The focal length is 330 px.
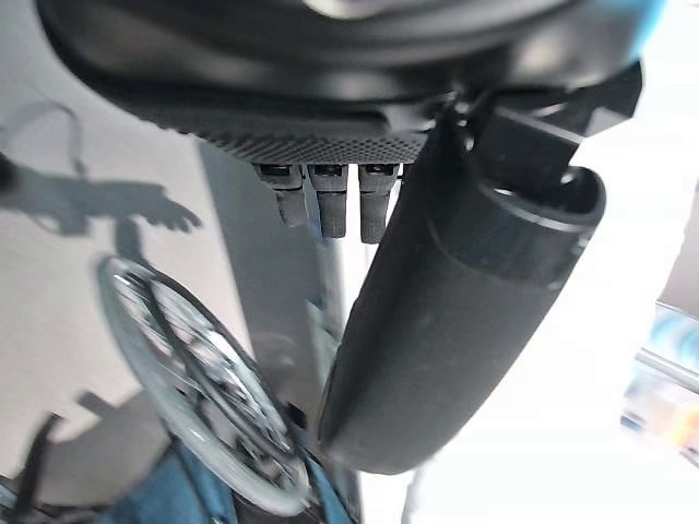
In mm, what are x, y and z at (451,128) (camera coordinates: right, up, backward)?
(13, 22, -49)

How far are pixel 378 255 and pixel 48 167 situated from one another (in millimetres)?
724

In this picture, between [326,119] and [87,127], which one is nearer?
[326,119]

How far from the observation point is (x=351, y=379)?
0.07 m

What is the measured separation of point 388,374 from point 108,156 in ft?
2.35

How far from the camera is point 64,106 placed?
516 millimetres

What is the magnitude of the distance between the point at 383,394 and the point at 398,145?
0.164 ft

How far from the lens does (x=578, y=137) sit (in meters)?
0.05

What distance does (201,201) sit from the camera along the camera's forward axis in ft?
2.24

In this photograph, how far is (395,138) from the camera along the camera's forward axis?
6.2 cm

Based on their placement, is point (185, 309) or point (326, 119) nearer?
point (326, 119)

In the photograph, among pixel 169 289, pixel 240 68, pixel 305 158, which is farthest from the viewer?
pixel 169 289

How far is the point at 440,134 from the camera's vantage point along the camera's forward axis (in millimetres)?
50

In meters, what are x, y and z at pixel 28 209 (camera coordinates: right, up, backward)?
(-0.559, 0.106, -0.538)

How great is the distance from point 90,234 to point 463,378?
753 millimetres

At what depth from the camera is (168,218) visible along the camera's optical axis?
660 millimetres

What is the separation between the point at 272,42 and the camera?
4.2 cm

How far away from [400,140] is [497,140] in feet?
0.07

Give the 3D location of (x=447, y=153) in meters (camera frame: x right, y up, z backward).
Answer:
(0.012, 0.018, -0.049)

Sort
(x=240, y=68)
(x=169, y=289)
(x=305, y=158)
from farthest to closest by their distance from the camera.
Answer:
(x=169, y=289)
(x=305, y=158)
(x=240, y=68)

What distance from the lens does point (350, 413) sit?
72 millimetres

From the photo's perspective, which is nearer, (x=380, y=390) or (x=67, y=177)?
(x=380, y=390)
